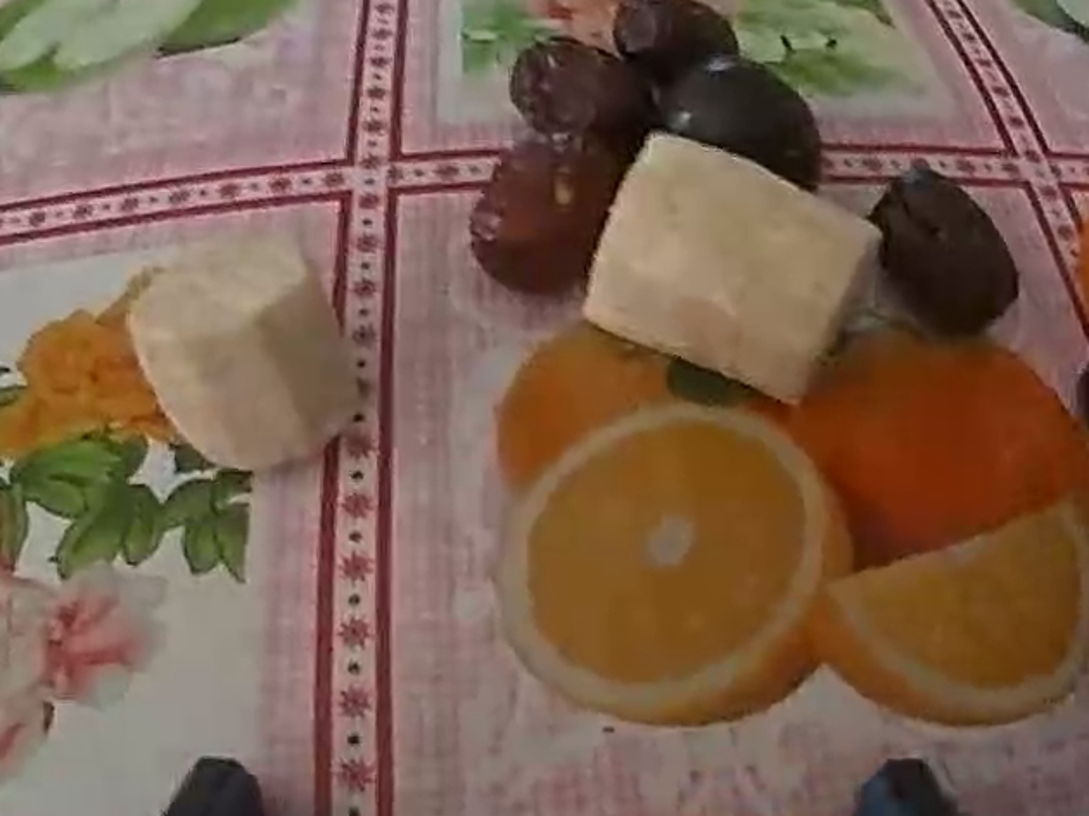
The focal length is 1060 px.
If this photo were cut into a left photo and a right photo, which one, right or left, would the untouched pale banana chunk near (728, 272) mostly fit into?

Right.

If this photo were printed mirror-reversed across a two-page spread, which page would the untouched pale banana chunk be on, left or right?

Left.

